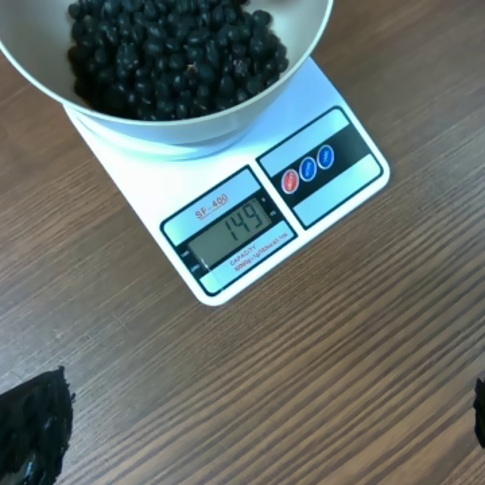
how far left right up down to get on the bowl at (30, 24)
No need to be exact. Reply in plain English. The sideways and vertical offset from the gripper's axis to the bowl at (30, 24) is 130 mm to the left and 75 mm up.
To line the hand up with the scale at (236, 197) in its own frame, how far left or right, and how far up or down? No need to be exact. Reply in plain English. To line the gripper up with the scale at (236, 197) in its own frame, it should move 30 mm to the left and 22 mm down.
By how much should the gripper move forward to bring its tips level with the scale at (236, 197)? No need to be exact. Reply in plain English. The gripper's remaining advance to be level with the scale at (236, 197) is 187 mm.
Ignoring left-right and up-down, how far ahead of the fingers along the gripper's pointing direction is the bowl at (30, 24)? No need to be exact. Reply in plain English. Along where the gripper points, the separation between its tips and the bowl at (30, 24) is 177 mm.
